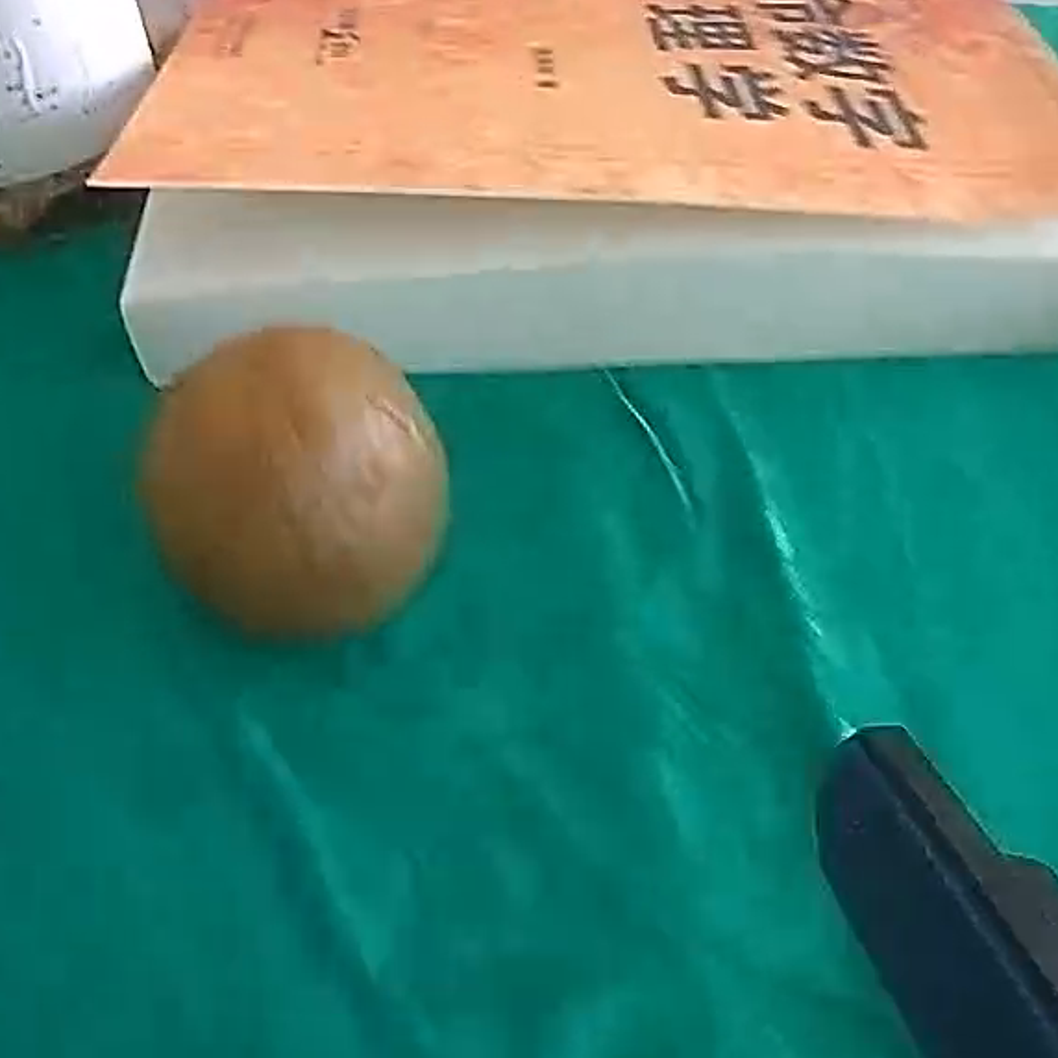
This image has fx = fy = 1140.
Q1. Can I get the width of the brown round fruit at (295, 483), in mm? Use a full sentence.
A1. The breadth of the brown round fruit at (295, 483) is about 49 mm.

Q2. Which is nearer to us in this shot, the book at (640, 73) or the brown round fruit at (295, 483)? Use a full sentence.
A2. Looking at the book at (640, 73) and the brown round fruit at (295, 483), the camera sits closer to the brown round fruit.

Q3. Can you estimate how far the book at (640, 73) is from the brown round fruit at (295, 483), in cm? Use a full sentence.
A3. A string stretched from the brown round fruit at (295, 483) to the book at (640, 73) would measure 12.0 cm.

